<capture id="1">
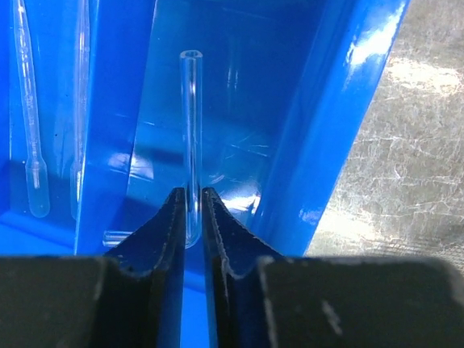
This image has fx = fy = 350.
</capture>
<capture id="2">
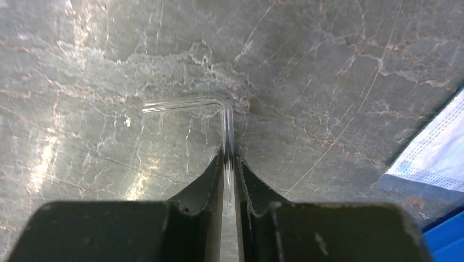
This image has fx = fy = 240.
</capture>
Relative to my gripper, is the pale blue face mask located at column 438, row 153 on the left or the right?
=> Right
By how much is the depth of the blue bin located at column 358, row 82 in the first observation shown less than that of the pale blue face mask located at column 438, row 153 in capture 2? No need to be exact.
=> 0.04 m
